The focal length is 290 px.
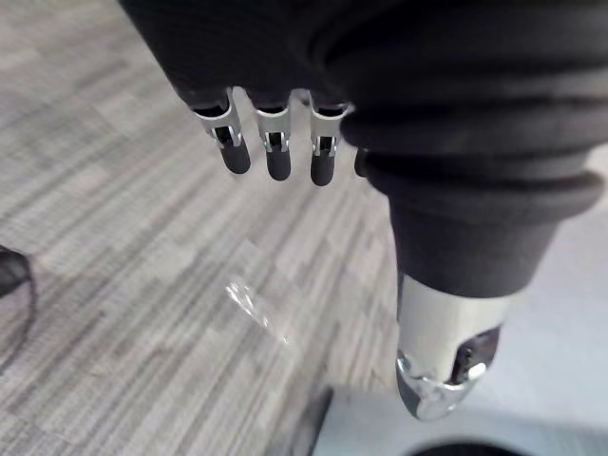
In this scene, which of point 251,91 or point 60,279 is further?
point 60,279

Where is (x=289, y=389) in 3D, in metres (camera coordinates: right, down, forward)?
(-0.053, 0.375, 0.711)

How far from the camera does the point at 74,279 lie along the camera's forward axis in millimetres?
475

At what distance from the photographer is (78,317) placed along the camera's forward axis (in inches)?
18.44

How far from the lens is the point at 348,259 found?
0.98m

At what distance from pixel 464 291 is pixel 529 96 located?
4.7 centimetres

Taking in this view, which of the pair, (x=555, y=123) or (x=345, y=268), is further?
(x=345, y=268)

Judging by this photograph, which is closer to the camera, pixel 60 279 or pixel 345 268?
pixel 60 279

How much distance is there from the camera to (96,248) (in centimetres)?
50.7

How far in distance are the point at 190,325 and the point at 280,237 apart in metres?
0.33

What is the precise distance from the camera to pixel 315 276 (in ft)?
2.84

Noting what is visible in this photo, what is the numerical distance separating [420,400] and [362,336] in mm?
849

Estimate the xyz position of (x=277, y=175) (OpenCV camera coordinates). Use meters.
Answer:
(-0.024, -0.045, 0.206)

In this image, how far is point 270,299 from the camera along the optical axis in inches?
29.04

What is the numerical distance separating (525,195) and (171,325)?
0.61 meters

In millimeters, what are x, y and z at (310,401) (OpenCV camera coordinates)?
(-1, 425, 745)

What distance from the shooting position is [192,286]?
1.995ft

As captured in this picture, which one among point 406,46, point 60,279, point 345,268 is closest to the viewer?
point 406,46

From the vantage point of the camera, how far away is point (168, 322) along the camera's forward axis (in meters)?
0.56

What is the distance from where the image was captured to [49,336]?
1.442ft

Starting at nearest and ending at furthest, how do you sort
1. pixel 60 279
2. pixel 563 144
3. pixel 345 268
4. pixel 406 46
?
1. pixel 406 46
2. pixel 563 144
3. pixel 60 279
4. pixel 345 268

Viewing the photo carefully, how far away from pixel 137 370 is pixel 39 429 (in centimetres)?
14.0

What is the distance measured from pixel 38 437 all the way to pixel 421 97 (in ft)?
2.06
